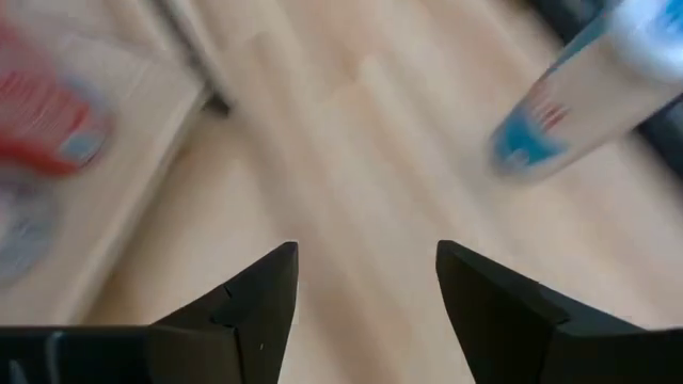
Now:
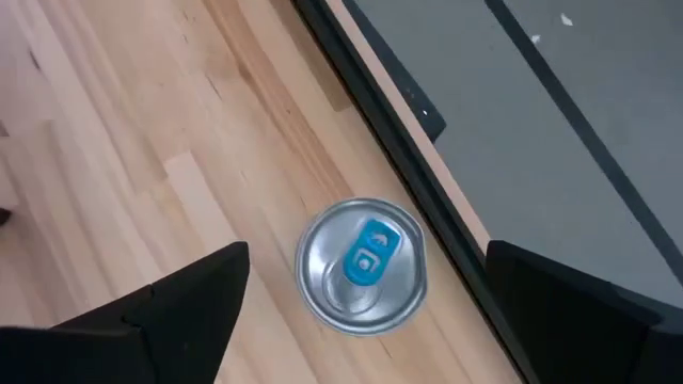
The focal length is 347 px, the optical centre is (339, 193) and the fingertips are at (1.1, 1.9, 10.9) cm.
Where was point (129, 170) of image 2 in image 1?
[326, 71]
